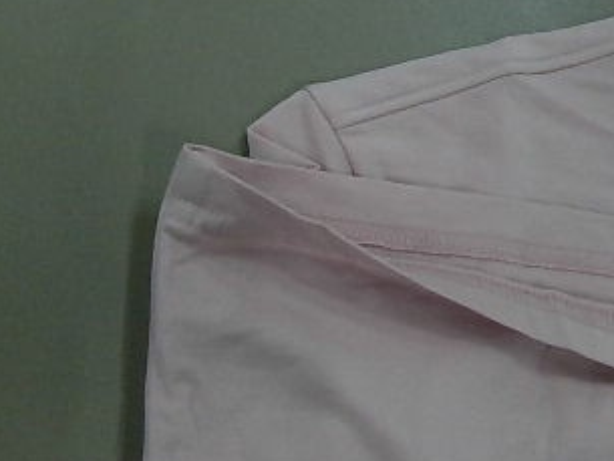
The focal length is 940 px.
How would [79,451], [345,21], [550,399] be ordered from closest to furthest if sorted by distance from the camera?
[79,451] → [550,399] → [345,21]

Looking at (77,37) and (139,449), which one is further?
(77,37)

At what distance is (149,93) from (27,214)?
4.8 cm

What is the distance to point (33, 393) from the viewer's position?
25.0cm

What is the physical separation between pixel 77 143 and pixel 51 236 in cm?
2.7

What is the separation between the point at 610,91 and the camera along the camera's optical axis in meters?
0.307

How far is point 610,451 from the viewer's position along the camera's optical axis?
0.888ft

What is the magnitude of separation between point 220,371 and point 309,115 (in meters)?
0.080

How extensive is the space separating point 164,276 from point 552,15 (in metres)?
0.158

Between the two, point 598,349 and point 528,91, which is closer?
point 598,349

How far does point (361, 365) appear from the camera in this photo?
0.873ft

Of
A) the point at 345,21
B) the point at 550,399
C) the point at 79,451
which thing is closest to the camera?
the point at 79,451

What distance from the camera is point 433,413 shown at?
265mm

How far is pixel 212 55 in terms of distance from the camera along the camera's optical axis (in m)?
0.285

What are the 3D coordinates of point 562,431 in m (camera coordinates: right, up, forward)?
(0.074, -0.059, 0.270)

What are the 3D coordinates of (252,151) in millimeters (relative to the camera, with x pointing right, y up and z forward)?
(-16, 23, 280)

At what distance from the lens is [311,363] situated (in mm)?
264

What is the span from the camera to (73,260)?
0.261 metres

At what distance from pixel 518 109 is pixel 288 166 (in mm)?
80

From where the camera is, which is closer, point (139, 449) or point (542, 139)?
point (139, 449)

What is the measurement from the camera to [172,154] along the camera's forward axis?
275mm

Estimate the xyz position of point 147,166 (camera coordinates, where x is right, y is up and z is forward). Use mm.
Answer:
(-44, 18, 272)

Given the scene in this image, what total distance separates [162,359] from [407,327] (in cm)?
6.8
